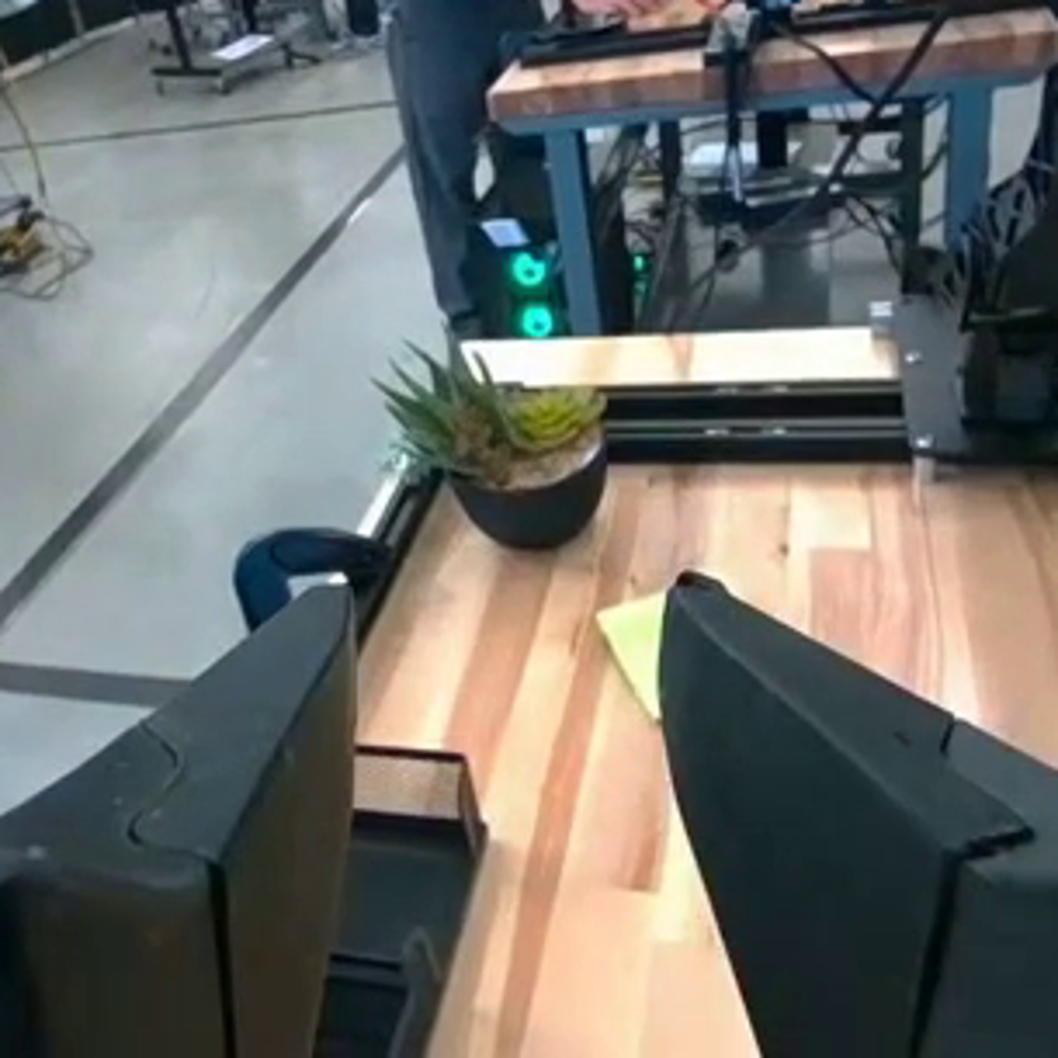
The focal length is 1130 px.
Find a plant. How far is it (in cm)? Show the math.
Position in the image: (508, 435)
Opposite edges: (384, 393), (587, 452)
Apparent size = √((587 - 384)² + (452 - 393)²) = 211 px
True size ≈ 12.8 cm
Depth = focal length · true size / apparent size = 1130 · 12.8 / 211 = 68.5 cm
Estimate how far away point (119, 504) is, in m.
2.514
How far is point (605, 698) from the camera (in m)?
0.571
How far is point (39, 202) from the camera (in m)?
4.571
